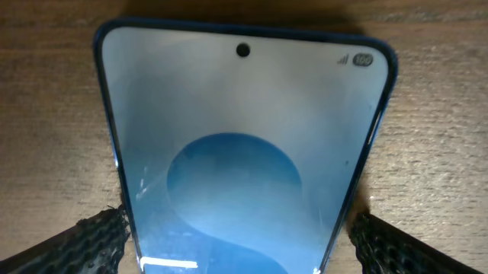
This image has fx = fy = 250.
### vertical offset, wrist-cam image, gripper line to the phone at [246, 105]
A) down: 0.052 meters B) up: 0.052 meters
B)

